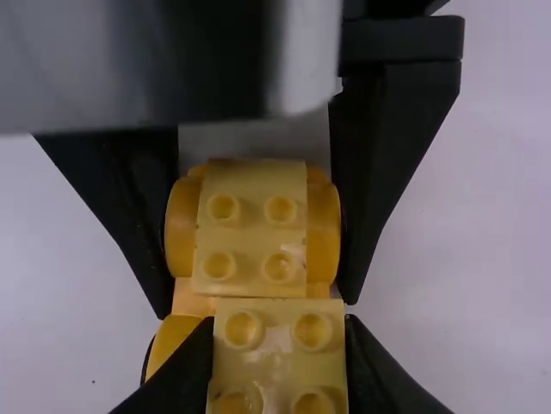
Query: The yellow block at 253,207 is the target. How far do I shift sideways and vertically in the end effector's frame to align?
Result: 0.007 metres left, 0.033 metres up
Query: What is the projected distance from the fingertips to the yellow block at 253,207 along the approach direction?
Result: 0.015 metres
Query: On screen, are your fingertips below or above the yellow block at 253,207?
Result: below
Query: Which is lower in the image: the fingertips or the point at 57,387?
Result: the point at 57,387
